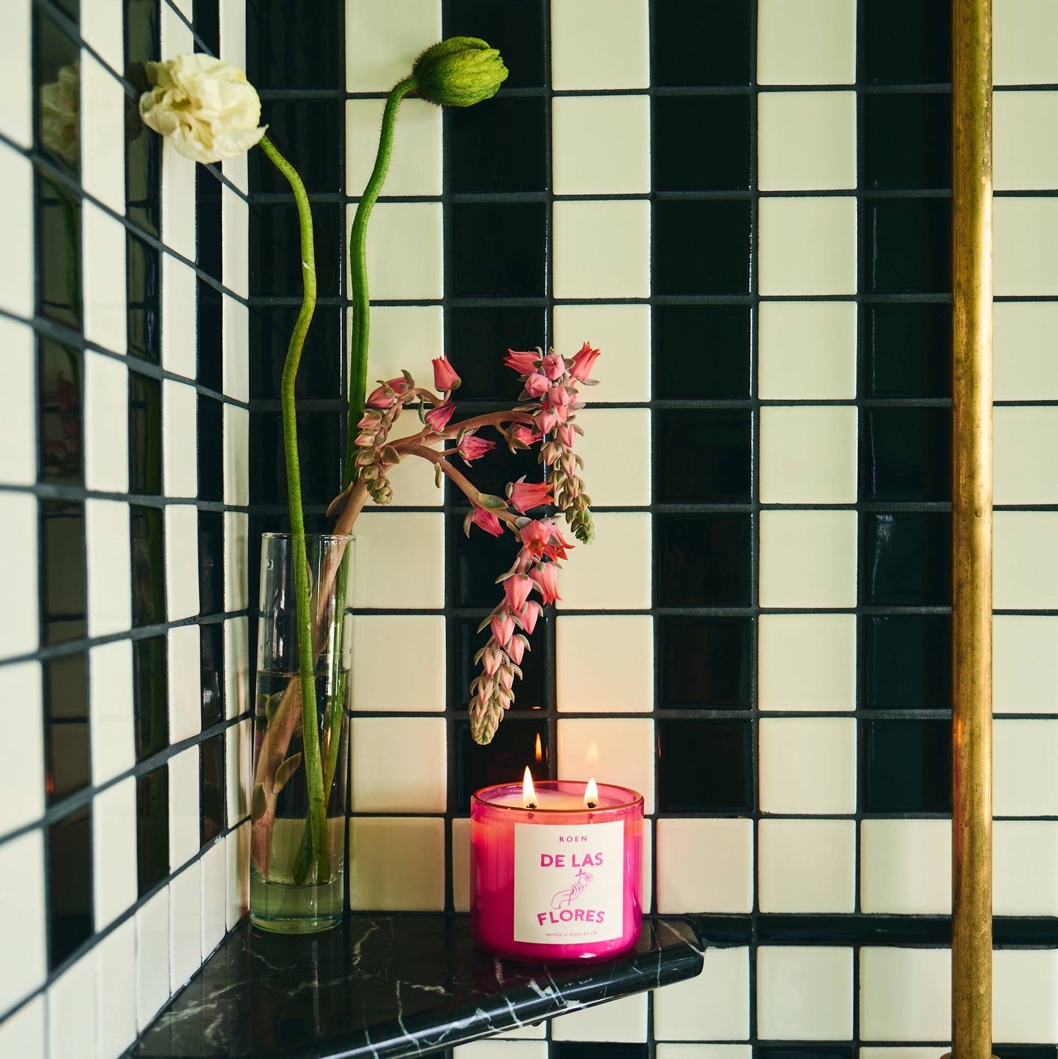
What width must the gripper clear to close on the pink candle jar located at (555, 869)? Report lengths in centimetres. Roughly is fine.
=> 9 cm
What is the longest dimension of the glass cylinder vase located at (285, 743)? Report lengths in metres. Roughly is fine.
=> 0.20 m
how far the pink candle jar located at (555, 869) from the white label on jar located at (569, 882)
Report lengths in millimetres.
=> 9 mm
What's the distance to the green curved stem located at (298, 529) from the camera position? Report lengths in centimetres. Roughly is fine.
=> 72 cm
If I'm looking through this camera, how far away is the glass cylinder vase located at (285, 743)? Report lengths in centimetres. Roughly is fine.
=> 73 cm
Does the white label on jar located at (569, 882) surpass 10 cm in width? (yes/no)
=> No
